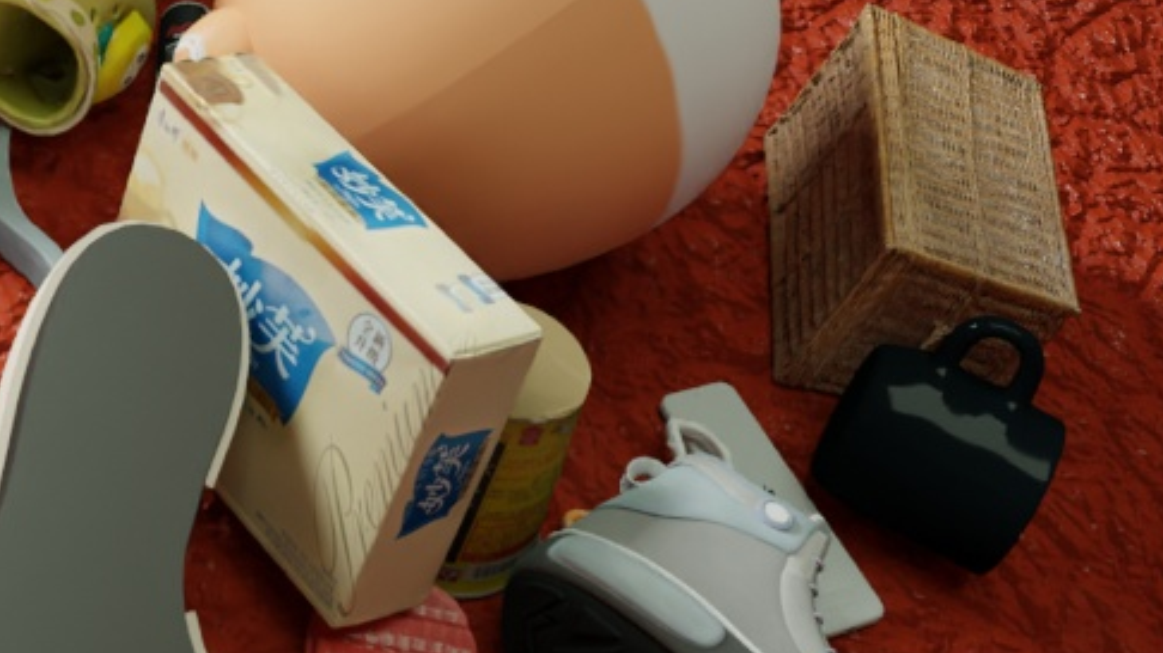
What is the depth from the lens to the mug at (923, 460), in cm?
105.5
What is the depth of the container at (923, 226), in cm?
115.5
